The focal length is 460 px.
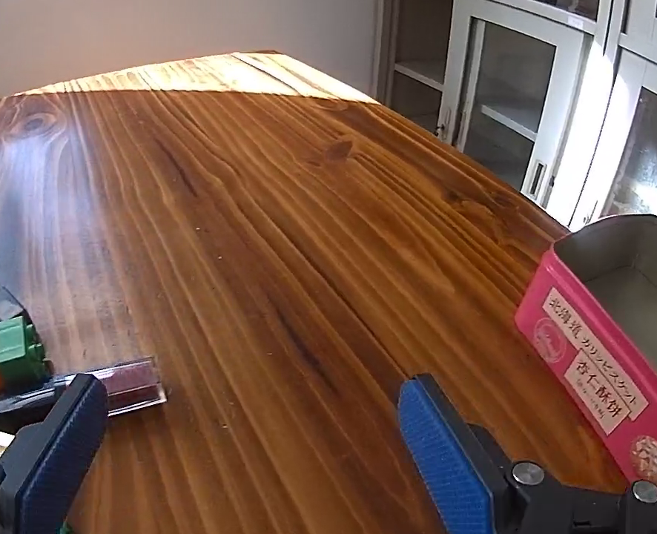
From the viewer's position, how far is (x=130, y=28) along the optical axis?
1.053 metres

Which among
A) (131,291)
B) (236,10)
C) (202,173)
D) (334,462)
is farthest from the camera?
(236,10)

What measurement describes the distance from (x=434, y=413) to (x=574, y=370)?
0.185 meters

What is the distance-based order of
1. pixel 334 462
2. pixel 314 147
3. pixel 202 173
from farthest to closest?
1. pixel 314 147
2. pixel 202 173
3. pixel 334 462

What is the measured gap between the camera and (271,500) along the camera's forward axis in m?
0.184

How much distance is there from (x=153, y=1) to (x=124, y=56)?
182 mm

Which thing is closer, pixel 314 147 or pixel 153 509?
pixel 153 509

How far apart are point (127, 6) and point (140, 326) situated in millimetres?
1147

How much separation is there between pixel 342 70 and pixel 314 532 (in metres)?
1.533

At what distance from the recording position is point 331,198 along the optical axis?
382mm

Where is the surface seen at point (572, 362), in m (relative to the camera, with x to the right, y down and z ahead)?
(0.145, 0.055, 0.237)

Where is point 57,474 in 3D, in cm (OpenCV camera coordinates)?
(-5.2, 4.2, 7.2)

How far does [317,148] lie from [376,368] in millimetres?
272

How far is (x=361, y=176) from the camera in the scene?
1.369 feet

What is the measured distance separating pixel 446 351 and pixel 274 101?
1.380 feet

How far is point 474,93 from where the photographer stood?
4.035 feet

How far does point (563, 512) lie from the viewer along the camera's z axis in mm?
65

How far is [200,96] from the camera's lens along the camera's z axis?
56.3 cm

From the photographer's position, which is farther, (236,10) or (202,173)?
(236,10)

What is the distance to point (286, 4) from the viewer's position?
48.90 inches

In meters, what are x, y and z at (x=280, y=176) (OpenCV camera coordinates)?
(-0.042, -0.082, 0.404)

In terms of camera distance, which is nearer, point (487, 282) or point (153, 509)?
point (153, 509)

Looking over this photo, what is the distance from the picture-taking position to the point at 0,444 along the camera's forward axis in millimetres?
155
